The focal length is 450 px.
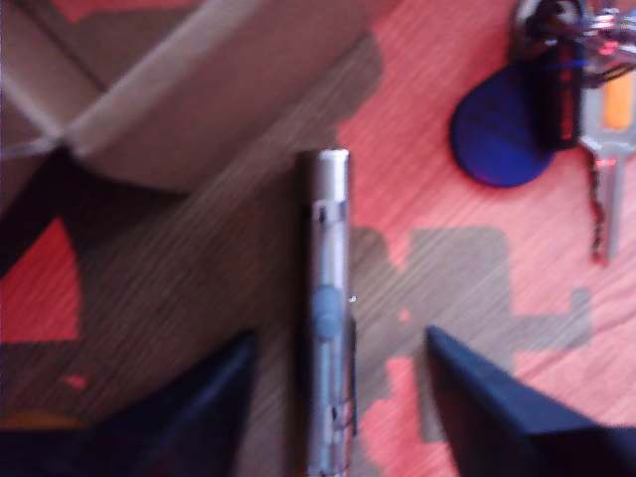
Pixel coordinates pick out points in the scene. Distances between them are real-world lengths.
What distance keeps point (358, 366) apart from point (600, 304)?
0.078 m

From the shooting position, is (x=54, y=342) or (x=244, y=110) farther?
(x=54, y=342)

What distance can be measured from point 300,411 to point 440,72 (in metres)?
0.107

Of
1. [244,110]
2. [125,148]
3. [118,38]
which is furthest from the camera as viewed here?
[118,38]

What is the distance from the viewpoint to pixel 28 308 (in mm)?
133

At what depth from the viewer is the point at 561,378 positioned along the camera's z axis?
0.141 metres

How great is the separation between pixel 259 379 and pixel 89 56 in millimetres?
107

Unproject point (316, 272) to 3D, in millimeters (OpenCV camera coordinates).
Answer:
(-3, 7, 121)

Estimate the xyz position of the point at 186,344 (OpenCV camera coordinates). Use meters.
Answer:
(-0.043, 0.029, 0.136)

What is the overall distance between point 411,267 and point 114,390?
0.318ft

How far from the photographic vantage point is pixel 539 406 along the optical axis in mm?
86

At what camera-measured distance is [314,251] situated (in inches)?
4.75

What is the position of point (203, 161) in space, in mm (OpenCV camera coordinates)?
(-32, -22, 116)

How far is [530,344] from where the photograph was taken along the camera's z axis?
140 millimetres

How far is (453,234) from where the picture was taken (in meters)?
0.137

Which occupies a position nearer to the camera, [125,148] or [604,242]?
[125,148]

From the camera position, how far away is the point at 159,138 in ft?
0.266

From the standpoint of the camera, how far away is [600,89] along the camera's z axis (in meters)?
0.132

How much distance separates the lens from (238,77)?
8.5 centimetres

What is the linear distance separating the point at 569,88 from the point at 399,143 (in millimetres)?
47

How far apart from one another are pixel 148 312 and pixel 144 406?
2.04 inches

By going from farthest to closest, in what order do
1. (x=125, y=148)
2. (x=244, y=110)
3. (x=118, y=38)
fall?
1. (x=118, y=38)
2. (x=244, y=110)
3. (x=125, y=148)
